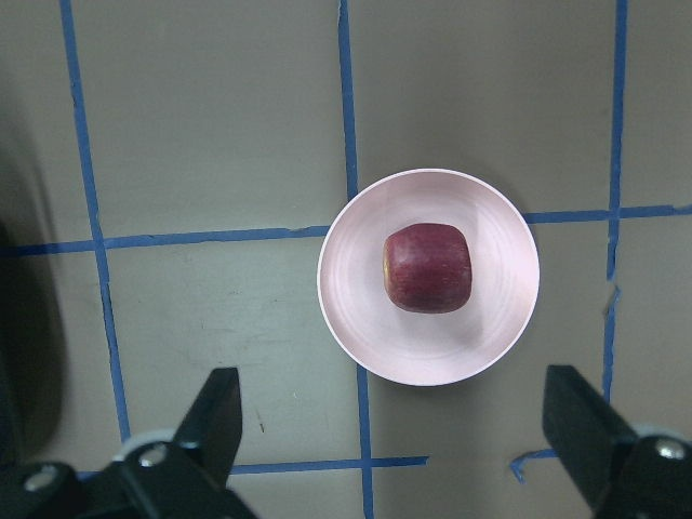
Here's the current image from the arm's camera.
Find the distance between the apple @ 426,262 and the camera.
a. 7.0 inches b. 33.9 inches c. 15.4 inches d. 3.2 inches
c. 15.4 inches
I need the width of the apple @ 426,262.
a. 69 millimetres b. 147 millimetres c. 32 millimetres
a. 69 millimetres
